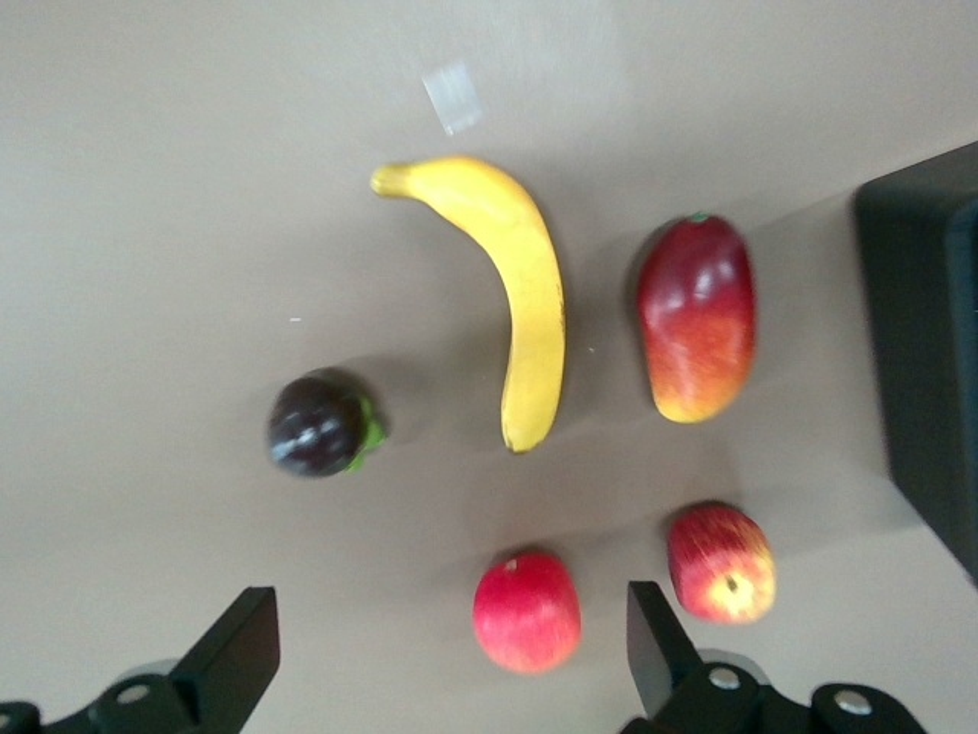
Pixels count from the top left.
**Question:** Relative to the camera, what is the 3D location of the yellow banana? Give three values in cm along the axes x right, y down, z forward.
**Answer:** [1.9, -4.5, 32.9]

